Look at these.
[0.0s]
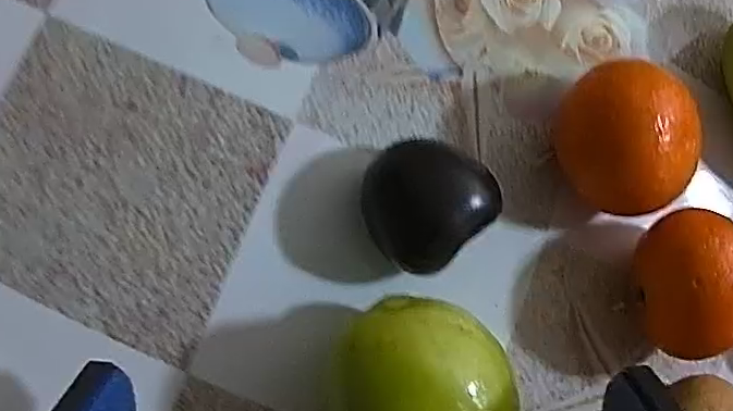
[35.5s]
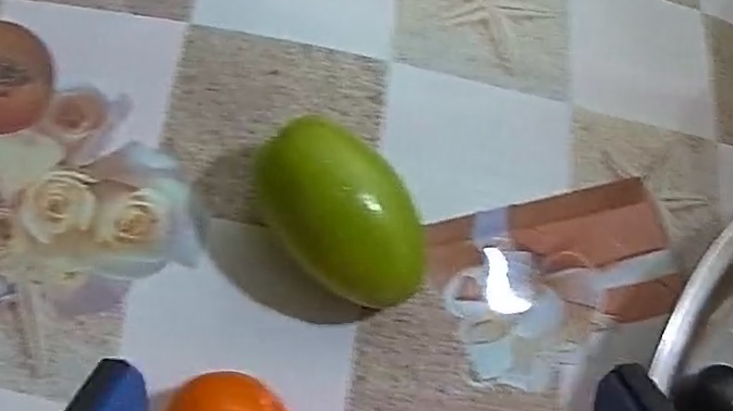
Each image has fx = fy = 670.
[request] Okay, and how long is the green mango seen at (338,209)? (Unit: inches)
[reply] About 2.2in.
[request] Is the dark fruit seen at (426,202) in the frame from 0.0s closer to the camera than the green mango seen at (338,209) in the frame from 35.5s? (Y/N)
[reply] Y.
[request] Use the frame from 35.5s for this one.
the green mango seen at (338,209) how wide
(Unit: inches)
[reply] About 1.4in.
